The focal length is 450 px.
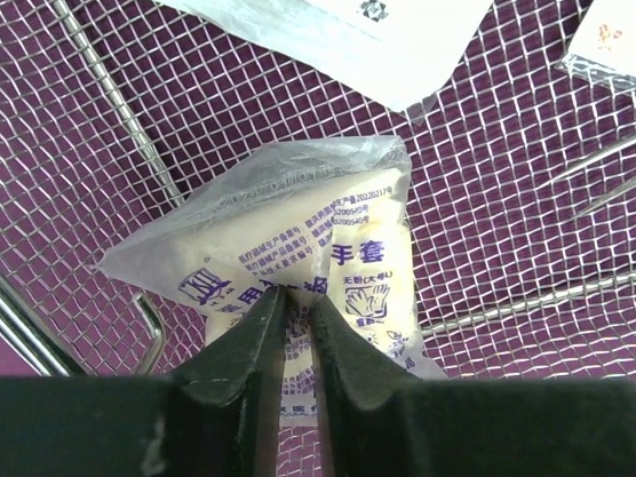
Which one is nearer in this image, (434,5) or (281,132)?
(434,5)

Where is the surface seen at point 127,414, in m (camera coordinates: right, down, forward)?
(-0.013, 0.012, 0.031)

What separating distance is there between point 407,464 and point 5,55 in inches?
6.10

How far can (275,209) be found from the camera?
129mm

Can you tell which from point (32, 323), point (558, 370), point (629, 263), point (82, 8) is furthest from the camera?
point (558, 370)

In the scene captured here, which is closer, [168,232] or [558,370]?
[168,232]

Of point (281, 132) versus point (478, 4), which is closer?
point (478, 4)

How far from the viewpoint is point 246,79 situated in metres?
0.135

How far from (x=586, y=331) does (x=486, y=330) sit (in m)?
0.036

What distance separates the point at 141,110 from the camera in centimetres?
14.3

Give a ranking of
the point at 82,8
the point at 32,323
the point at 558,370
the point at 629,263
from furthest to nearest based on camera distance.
the point at 558,370 → the point at 629,263 → the point at 82,8 → the point at 32,323

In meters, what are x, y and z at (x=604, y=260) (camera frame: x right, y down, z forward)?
(0.099, 0.008, 0.156)

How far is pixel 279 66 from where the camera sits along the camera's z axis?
0.436ft

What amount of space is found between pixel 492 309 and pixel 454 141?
68 mm

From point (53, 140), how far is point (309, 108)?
0.079 metres

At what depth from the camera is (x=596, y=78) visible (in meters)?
0.127

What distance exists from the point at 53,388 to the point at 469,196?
0.139 meters

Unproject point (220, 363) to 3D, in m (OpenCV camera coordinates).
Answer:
(-0.018, 0.023, 0.083)

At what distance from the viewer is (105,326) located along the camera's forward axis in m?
0.126

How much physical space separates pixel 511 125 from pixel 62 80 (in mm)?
141

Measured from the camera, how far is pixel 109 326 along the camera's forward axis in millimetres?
127

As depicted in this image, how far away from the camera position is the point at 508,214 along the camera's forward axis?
15.2cm

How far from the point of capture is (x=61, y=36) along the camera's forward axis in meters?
0.134
